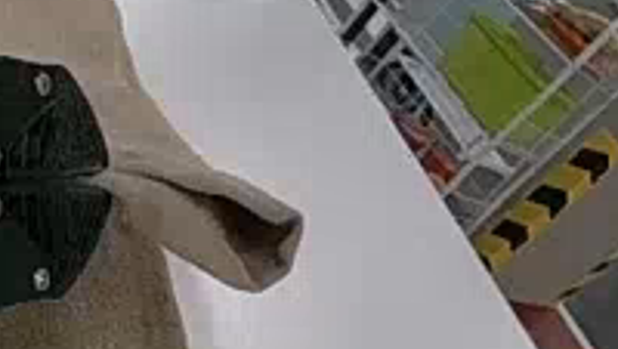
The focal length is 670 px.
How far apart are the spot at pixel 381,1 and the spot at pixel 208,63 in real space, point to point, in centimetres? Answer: 166.2
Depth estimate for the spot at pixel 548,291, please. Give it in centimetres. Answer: 287.2
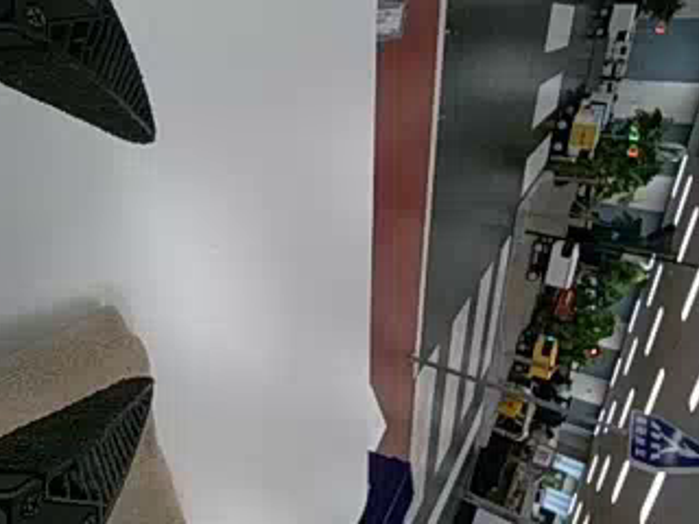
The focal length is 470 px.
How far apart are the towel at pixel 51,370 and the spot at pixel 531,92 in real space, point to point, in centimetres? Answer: 617.7
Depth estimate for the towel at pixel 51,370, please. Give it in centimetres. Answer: 28.4
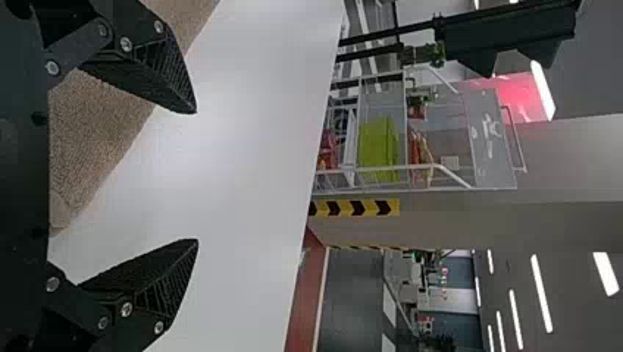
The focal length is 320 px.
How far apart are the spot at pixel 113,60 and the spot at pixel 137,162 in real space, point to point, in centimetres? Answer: 14.4
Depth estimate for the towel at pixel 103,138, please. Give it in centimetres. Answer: 22.5
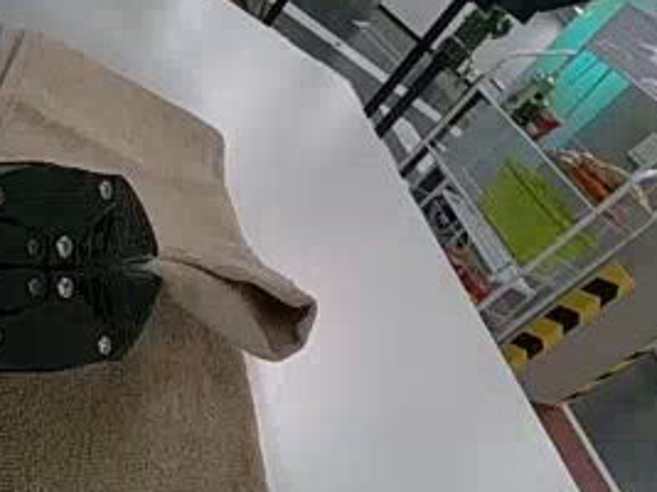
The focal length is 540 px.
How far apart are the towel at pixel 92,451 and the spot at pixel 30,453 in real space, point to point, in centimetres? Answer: 2.4
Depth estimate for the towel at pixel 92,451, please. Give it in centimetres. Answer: 22.9
